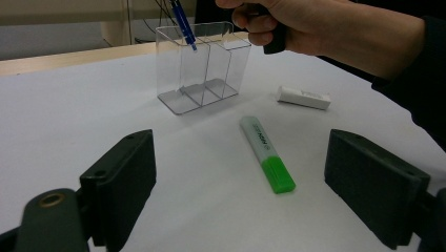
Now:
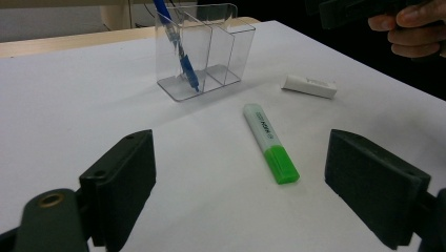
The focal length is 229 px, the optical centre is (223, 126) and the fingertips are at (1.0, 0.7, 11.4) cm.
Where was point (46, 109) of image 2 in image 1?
[50, 123]
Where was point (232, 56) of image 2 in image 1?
[230, 70]
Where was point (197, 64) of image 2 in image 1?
[196, 78]
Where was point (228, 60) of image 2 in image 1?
[226, 74]
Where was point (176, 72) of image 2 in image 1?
[175, 87]
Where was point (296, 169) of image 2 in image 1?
[292, 179]
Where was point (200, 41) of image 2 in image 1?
[199, 57]
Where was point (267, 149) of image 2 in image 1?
[264, 160]
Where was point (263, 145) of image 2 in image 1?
[260, 156]
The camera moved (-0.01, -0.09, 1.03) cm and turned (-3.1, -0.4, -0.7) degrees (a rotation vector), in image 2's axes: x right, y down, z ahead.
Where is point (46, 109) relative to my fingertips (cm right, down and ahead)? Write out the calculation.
Match in image 1: (50, 123)
Lens distortion: small
Without the rotation = (50, 123) rotated by (3.1, 0.4, 0.7) degrees = (52, 109)
Parallax in x = 52 − 46 = 6 px, too small to triangulate
Estimated depth ≈ 26.0 cm
Right of the camera = (x − centre x) × depth / focal length = (46 − 223) × 26.0 / 229 = -20.1 cm
Down from the camera = (y − centre y) × depth / focal length = (109 − 126) × 26.0 / 229 = -1.9 cm
Offset = (right, down, depth) − fingertips = (-20.1, -1.9, 26.0) − (1.0, 0.7, 11.4) = (-21.1, -2.6, 14.6) cm
Would the fingertips close on that exact spot? no
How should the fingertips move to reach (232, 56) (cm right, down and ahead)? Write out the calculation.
Match in image 1: (230, 70)
Lens distortion: small
Without the rotation = (230, 70) rotated by (3.1, 0.4, 0.7) degrees = (232, 57)
Parallax in y = 57 − 56 = 1 px, too small to triangulate
Estimated depth ≈ 32.2 cm
Right of the camera = (x − centre x) × depth / focal length = (232 − 223) × 32.2 / 229 = 1.3 cm
Down from the camera = (y − centre y) × depth / focal length = (56 − 126) × 32.2 / 229 = -9.8 cm
Offset = (right, down, depth) − fingertips = (1.3, -9.8, 32.2) − (1.0, 0.7, 11.4) = (0.3, -10.5, 20.8) cm
Would the fingertips close on that exact spot? no
